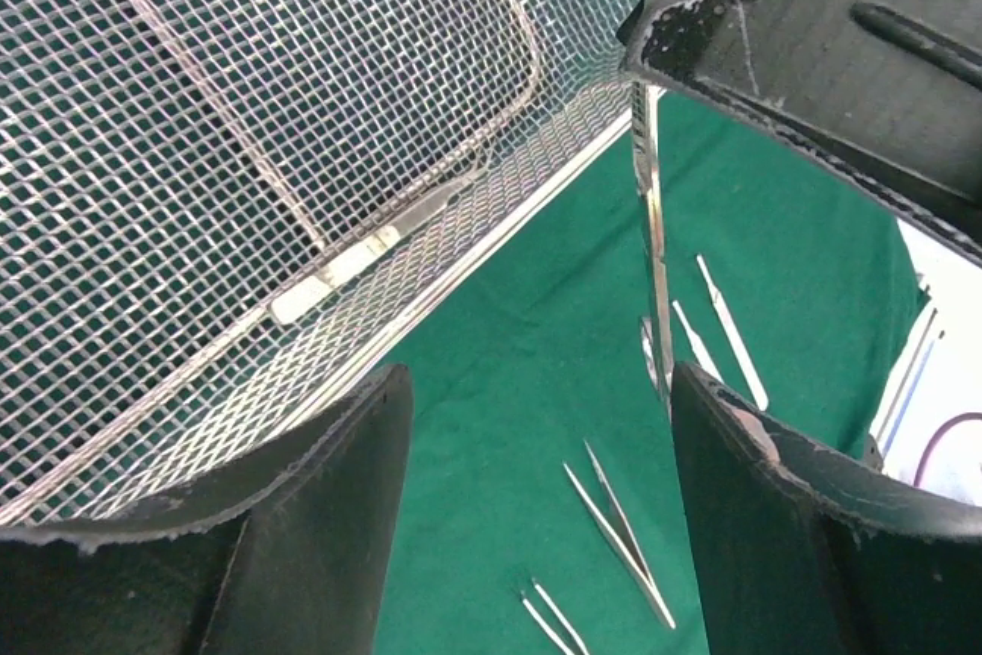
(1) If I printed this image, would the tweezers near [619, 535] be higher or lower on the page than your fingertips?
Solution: Lower
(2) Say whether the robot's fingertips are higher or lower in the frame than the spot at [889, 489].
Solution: Higher
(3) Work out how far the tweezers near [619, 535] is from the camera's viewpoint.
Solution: 35.1 cm
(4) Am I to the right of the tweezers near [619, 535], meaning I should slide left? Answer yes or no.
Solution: No
